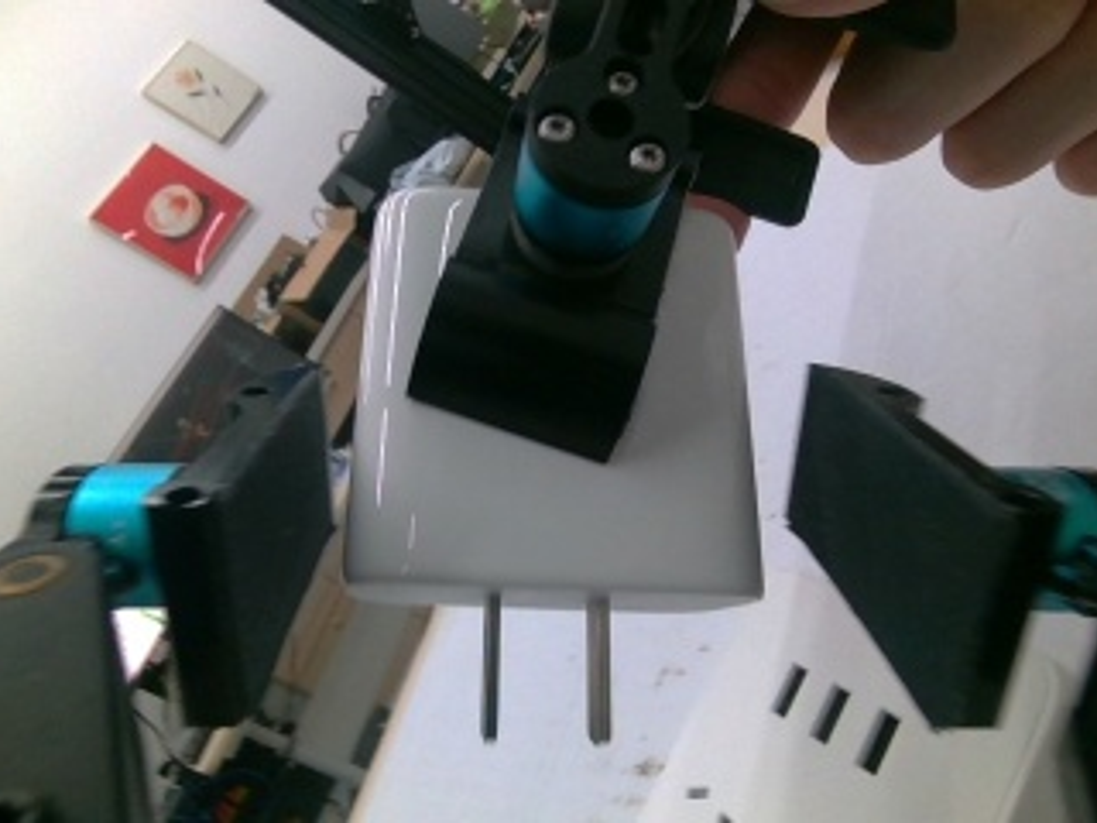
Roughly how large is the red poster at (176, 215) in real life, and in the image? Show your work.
True span: about 50.4 cm
Edge pixels: (122, 181), (223, 244)
Apparent span = sqrt((223 - 122)^2 + (244 - 181)^2) = 119 px
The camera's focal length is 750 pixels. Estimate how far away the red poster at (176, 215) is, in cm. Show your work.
Distance from the camera = focal length * true span / apparent span = 750 * 50.4 / 119 = 317.6 cm
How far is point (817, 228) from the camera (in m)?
0.35
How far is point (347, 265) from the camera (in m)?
3.14
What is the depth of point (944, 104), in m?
0.13
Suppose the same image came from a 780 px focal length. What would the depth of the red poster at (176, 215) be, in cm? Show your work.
Distance from the camera = focal length * true span / apparent span = 780 * 50.4 / 119 = 330.4 cm
